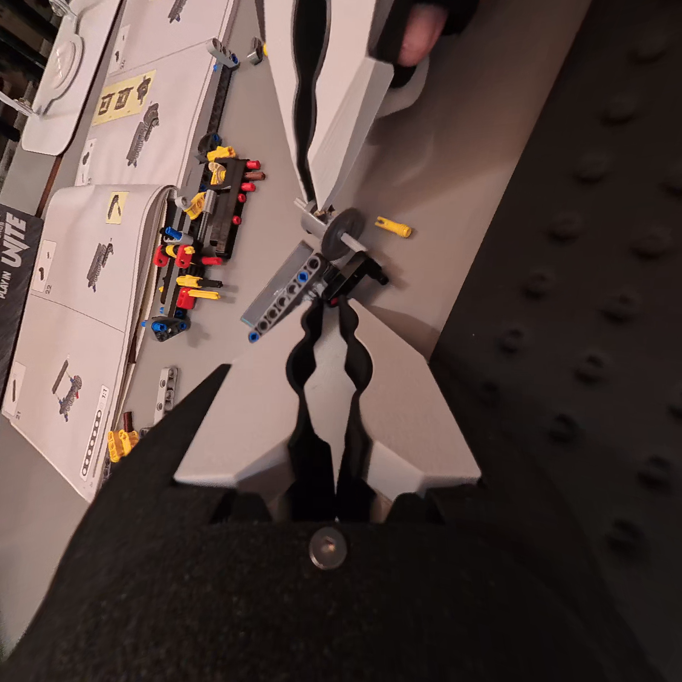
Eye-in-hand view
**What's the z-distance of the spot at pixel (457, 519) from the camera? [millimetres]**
Approximately 58mm.

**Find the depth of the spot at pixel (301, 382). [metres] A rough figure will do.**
The camera is 0.11m from the spot at pixel (301, 382).

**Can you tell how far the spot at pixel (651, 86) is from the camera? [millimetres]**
103mm or so.

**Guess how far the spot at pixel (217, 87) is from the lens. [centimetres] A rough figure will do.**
Somewhere near 23cm.

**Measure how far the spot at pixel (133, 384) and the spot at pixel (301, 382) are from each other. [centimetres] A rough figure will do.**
About 20cm, straight-line.

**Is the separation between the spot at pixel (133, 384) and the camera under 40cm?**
yes

